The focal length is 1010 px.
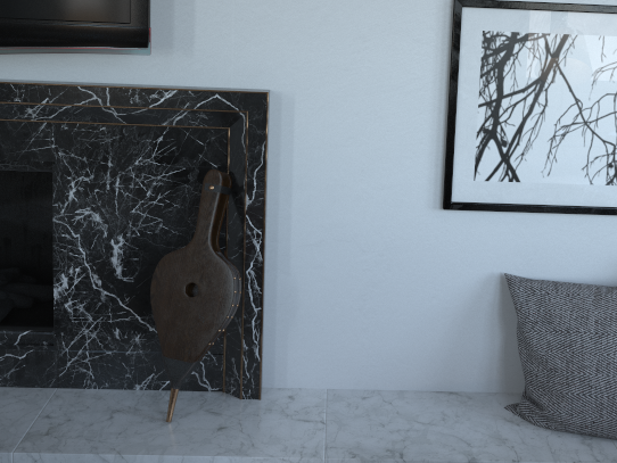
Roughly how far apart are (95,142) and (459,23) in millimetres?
923

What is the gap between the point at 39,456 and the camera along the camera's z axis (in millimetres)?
2278

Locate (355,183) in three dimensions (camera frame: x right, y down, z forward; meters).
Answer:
(0.12, -0.12, 2.51)

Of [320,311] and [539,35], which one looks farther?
[320,311]

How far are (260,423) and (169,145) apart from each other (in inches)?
27.4

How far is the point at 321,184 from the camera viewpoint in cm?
251

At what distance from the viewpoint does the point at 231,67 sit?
244 centimetres

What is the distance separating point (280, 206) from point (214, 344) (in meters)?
0.38

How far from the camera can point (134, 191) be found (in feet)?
8.18

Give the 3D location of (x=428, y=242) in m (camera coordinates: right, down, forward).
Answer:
(0.30, 0.03, 2.54)

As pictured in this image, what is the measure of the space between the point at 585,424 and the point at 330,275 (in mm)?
713

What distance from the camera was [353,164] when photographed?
2494mm

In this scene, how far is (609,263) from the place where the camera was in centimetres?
254

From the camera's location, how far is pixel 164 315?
2442 millimetres

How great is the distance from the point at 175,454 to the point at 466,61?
1.12 m

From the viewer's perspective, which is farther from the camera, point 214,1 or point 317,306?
point 317,306

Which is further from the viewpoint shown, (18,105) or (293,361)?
(293,361)

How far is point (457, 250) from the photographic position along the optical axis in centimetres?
254

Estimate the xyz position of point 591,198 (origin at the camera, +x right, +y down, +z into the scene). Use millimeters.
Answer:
(708, -81, 2482)

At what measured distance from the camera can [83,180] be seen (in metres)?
2.49

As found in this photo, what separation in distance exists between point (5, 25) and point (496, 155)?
119cm
